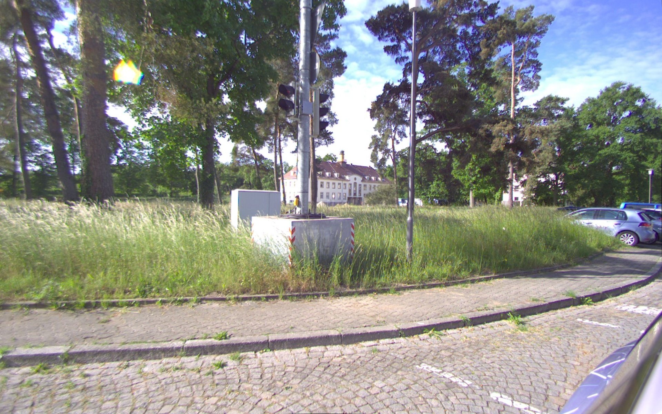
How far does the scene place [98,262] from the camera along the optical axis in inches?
206

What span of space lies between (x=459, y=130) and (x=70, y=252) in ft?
60.5

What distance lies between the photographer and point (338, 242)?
19.8 feet

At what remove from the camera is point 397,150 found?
7243cm

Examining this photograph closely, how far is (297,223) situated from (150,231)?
3126 mm

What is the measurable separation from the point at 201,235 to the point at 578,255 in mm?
9138

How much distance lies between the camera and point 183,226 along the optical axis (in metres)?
6.63

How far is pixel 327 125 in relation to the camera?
6.74 meters

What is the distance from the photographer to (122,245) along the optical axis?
5654 mm

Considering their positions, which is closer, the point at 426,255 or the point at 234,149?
the point at 426,255

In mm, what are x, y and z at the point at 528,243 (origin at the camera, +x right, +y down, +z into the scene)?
(4884, 933, 8265)

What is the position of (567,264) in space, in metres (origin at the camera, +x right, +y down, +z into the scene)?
(5.66, 1.40, 8.04)

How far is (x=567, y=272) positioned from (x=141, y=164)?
59.0ft

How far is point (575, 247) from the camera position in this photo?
28.3 ft

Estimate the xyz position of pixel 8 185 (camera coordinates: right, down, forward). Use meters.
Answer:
(-63.69, -3.41, 68.63)

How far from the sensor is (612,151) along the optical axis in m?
67.5

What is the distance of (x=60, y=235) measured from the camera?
5.56 metres

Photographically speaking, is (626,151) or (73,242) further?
(626,151)

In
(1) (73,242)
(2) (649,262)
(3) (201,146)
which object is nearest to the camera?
(1) (73,242)

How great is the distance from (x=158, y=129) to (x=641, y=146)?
313ft

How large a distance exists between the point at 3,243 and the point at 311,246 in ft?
15.2

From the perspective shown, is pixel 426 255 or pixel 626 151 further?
pixel 626 151

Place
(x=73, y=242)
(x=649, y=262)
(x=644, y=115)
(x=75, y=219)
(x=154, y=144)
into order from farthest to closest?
(x=644, y=115) > (x=154, y=144) > (x=649, y=262) > (x=75, y=219) > (x=73, y=242)
